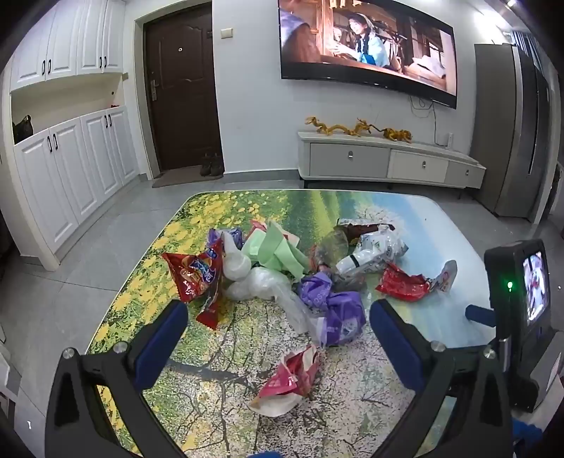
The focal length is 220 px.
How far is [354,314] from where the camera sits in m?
0.172

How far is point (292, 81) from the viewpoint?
126.3cm

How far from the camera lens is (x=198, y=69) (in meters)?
1.614

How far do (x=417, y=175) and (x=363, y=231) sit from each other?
1.534m

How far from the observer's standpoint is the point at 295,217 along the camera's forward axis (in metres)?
0.378

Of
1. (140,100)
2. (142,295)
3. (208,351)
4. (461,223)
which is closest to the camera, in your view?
(208,351)

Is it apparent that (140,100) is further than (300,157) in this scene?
Yes

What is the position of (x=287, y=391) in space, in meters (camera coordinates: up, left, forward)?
(-0.130, -0.007, 0.148)

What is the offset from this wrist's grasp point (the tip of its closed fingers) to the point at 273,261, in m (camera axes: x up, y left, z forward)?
(0.008, 0.006, 0.105)

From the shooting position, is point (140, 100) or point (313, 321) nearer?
point (313, 321)

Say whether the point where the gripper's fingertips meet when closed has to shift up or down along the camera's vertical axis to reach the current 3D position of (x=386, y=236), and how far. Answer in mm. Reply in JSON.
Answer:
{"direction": "up", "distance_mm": 36}

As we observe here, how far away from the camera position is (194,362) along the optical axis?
0.578ft

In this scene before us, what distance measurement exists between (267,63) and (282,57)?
138mm

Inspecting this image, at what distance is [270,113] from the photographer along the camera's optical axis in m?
1.424

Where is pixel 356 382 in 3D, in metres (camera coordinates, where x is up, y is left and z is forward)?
(-0.131, -0.070, 0.154)

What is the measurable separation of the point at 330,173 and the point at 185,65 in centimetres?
190.8

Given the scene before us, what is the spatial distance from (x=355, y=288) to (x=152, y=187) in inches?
87.56

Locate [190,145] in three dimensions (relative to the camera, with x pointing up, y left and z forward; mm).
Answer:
(1018, 977, 2108)

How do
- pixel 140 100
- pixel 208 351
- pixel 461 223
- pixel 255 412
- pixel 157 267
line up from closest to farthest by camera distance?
pixel 255 412, pixel 208 351, pixel 157 267, pixel 461 223, pixel 140 100

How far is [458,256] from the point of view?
0.269 m

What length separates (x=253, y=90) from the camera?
4.309 feet

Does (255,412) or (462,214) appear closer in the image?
(255,412)

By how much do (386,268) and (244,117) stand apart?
1584 millimetres

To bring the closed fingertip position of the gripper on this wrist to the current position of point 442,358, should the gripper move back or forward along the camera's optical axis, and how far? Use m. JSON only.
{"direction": "back", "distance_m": 0.080}

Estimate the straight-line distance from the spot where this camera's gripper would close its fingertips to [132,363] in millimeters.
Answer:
93

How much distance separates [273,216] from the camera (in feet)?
1.269

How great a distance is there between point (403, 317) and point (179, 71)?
260.5 cm
